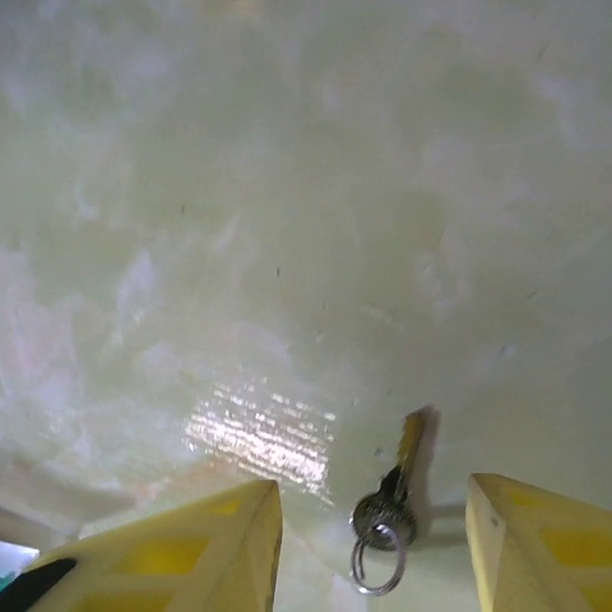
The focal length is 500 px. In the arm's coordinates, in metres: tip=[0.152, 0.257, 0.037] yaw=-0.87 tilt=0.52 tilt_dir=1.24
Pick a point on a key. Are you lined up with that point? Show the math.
Key: at (399, 474)
Spot straight below the gripper: (403, 461)
Gap right in the image ≈ -0.001 m
Gap up in the image ≈ -0.003 m
Image right, in the arm's axes = (cos(yaw), sin(yaw)) = (cos(-0.87), sin(-0.87)) = (0.645, -0.764)
Image up, in the arm's axes = (-sin(yaw), cos(yaw)) = (0.764, 0.645)
Move = gap right · image right + gap up · image up = -0.001 · (0.645, -0.764) + (-0.003) · (0.764, 0.645) = (-0.003, -0.001) m
Target = tip + move = (0.152, 0.257) + (-0.003, -0.001) = (0.149, 0.256) m
Length of the move = √((-0.003)² + (-0.001)²) = 0.003 m
Lined up (within 0.02 m)? 0.003 < 0.02, so yes
